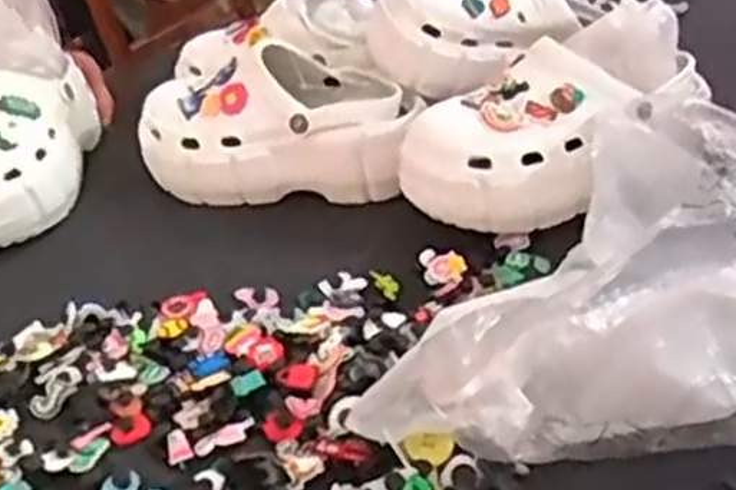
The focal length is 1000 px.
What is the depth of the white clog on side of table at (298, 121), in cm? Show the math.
Opposite edges: (140, 110), (424, 106)
True span ≈ 24.3 cm
Span in the image = √((424 - 140)² + (110 - 106)²) = 284 px
Distance from the camera = focal length × true span / span in the image = 1000 × 24.3 / 284 = 85.6 cm
